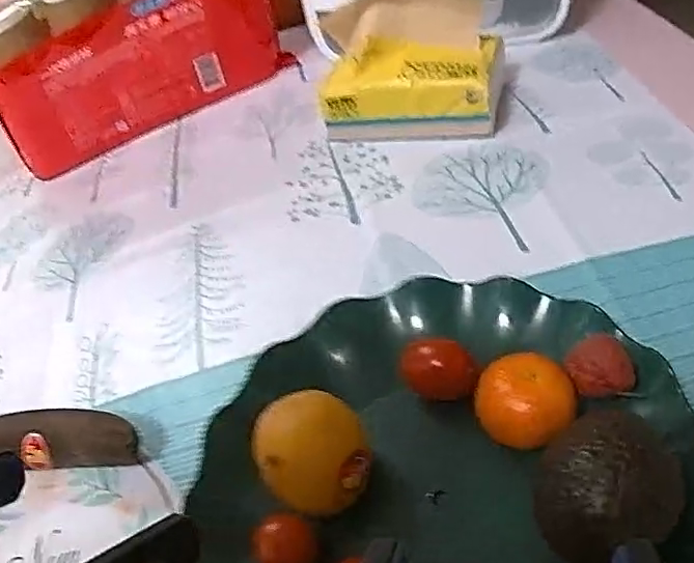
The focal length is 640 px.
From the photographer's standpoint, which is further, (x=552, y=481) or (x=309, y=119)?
(x=309, y=119)

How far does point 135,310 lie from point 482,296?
0.24 m

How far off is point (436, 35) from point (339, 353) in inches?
10.83

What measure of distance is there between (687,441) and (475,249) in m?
0.19

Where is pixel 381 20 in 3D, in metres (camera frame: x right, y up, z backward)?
(0.016, 0.201, -0.459)

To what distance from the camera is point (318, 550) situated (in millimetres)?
263

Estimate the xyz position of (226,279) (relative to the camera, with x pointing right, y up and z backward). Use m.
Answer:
(-0.081, 0.003, -0.423)

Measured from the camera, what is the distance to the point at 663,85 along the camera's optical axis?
492mm

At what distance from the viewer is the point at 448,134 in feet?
1.57

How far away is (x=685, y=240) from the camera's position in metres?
0.36

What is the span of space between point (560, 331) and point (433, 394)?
7.2 centimetres

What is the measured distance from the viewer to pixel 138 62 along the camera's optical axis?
1.838 feet

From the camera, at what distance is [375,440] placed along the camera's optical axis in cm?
30.1

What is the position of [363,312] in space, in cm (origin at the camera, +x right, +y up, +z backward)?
(0.9, -1.6, -33.7)

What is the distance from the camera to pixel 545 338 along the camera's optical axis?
0.31 meters

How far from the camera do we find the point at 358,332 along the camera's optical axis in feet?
1.10

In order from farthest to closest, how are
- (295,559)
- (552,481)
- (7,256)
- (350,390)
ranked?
1. (7,256)
2. (350,390)
3. (295,559)
4. (552,481)

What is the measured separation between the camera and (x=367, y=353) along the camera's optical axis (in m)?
0.33

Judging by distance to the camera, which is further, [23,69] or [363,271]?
[23,69]

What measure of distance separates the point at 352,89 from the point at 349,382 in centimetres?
24.9

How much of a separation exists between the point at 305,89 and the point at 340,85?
4.97 inches

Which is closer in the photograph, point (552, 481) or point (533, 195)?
point (552, 481)

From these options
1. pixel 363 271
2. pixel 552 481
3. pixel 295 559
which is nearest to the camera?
pixel 552 481
